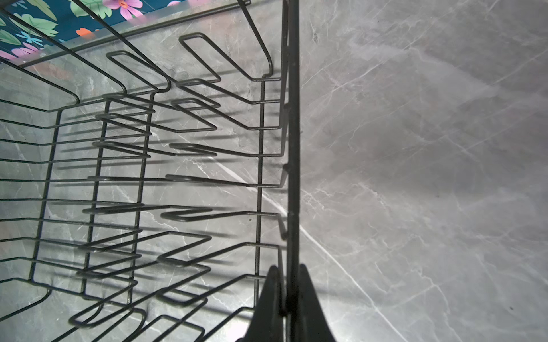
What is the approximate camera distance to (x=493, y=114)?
0.508 ft

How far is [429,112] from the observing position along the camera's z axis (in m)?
0.168

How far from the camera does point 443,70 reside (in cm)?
16.9

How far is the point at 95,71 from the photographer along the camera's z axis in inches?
12.19

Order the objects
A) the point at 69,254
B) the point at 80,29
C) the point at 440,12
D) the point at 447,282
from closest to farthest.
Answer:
the point at 447,282 → the point at 440,12 → the point at 69,254 → the point at 80,29

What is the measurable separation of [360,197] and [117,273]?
301mm

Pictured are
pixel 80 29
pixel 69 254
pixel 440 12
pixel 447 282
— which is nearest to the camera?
pixel 447 282

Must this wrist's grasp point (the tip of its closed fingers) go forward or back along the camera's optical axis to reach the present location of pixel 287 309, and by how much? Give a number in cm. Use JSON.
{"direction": "back", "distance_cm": 2.2}

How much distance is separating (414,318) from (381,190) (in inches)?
3.82

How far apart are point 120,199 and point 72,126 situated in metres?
0.166

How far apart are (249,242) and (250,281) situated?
3.6 centimetres

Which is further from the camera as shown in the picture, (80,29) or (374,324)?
(80,29)

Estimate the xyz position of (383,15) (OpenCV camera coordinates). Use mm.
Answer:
(95, -140, 191)

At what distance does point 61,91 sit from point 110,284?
0.318m

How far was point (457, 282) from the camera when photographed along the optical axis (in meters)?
0.148

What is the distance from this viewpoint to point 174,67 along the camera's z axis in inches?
10.26

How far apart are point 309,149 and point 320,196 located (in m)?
0.044

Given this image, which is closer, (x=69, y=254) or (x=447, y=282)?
(x=447, y=282)

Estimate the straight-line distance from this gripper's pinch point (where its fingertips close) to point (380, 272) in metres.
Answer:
0.111

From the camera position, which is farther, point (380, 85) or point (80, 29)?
point (80, 29)

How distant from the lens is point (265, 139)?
208 millimetres

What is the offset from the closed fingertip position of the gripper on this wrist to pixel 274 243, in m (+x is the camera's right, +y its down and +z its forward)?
(-0.011, 0.023, 0.097)

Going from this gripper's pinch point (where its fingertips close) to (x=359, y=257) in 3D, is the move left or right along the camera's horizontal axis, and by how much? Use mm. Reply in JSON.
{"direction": "right", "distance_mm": 65}

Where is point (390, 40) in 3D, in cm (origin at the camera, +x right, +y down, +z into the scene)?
(9.9, -11.3, 18.5)

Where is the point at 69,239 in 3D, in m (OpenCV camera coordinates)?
(-0.312, 0.101, 0.275)

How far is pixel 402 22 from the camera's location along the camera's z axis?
0.605ft

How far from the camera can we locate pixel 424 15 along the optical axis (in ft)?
0.589
